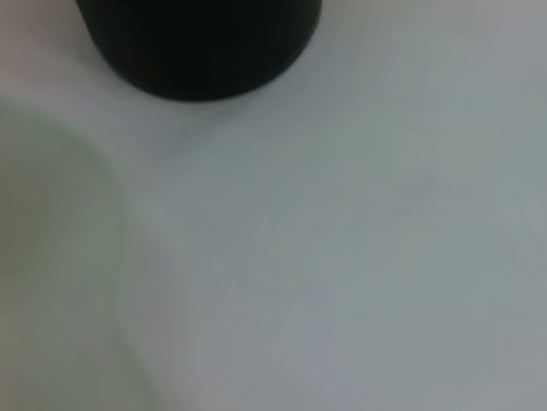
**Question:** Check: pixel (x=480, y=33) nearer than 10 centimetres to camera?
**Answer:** no

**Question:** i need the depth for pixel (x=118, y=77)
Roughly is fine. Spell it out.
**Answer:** twenty-nine centimetres

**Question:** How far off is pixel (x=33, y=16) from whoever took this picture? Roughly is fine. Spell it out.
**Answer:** twenty-nine centimetres

